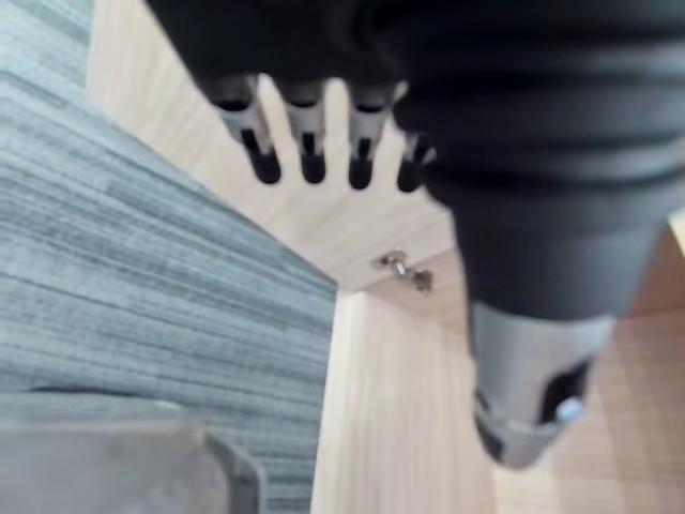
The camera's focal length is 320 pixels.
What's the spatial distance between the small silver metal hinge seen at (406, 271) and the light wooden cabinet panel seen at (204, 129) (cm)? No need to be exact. 30 centimetres
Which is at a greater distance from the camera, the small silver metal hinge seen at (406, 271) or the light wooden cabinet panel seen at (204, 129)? The small silver metal hinge
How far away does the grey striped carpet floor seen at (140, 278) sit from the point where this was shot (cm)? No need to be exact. 38 centimetres
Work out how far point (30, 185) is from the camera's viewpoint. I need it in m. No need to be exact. 0.34 metres
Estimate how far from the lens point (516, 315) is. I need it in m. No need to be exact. 0.04 metres
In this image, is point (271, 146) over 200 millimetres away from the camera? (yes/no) No
